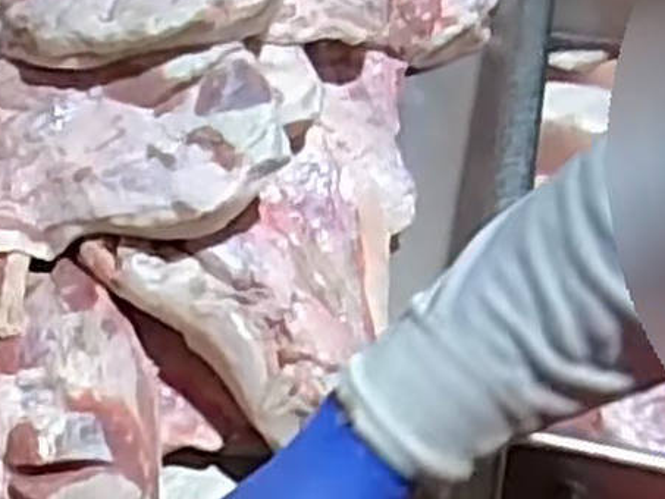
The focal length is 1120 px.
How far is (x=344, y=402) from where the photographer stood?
0.49 m

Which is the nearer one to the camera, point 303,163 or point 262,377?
point 262,377

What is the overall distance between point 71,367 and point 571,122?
0.81 m

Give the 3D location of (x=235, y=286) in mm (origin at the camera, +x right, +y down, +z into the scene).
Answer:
(-56, 21, 646)

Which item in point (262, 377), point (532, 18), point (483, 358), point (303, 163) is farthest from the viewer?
point (532, 18)

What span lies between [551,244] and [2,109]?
1.163ft

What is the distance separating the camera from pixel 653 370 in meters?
0.49

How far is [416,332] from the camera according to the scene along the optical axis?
484 millimetres

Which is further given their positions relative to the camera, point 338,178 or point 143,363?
point 338,178

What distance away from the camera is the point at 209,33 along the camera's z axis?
0.66 meters

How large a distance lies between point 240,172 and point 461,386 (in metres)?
0.21

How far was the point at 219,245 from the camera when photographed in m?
0.65

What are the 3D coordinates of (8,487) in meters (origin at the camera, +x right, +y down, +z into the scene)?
(-0.163, 0.120, 0.562)

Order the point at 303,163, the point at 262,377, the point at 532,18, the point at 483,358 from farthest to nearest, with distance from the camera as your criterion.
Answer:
the point at 532,18
the point at 303,163
the point at 262,377
the point at 483,358

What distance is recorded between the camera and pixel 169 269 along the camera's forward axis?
2.090 feet

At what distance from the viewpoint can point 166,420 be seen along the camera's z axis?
642 mm

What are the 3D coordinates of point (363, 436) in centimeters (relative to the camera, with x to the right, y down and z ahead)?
(1.1, 7.5, 47.7)

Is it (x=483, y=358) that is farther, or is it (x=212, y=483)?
(x=212, y=483)

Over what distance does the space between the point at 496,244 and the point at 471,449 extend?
8.4cm

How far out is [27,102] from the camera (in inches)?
26.05

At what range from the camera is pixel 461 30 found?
0.89m

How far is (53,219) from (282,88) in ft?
0.56

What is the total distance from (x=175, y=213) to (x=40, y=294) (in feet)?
0.28
